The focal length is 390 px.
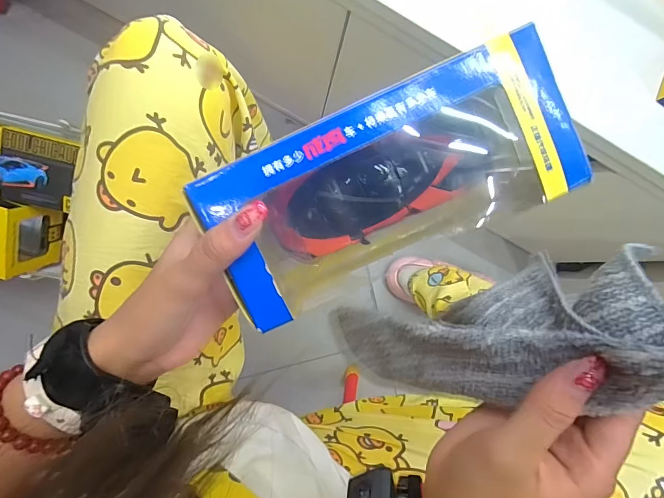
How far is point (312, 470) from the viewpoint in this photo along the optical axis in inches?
15.02

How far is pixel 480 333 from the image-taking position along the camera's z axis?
21.3 centimetres

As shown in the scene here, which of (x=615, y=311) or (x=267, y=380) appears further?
(x=267, y=380)

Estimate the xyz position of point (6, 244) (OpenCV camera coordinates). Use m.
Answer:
(-0.486, -0.007, 0.585)

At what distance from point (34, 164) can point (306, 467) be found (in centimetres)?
57.5

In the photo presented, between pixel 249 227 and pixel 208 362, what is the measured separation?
10.24 inches

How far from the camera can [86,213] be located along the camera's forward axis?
1.007ft

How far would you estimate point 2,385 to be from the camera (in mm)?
232

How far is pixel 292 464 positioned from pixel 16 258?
542 mm

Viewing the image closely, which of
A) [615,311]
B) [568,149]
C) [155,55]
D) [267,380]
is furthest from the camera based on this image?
[267,380]

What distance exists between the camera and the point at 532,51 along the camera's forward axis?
0.207 m

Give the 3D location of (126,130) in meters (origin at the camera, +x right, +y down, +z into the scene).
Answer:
(-0.154, -0.088, 0.292)

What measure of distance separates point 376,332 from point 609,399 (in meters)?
0.142

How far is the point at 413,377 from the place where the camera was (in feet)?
0.884

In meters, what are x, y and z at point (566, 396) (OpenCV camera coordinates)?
(0.103, 0.065, 0.172)

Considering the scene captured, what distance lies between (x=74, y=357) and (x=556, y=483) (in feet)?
0.806

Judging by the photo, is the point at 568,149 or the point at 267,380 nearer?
the point at 568,149

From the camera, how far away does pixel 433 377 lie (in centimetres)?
25.4

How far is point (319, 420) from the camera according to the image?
1.623 ft

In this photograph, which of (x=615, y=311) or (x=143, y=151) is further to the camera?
(x=143, y=151)

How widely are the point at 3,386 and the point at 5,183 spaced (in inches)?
19.23

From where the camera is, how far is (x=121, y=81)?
11.49 inches

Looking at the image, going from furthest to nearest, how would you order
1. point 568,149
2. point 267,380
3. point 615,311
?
point 267,380 → point 568,149 → point 615,311
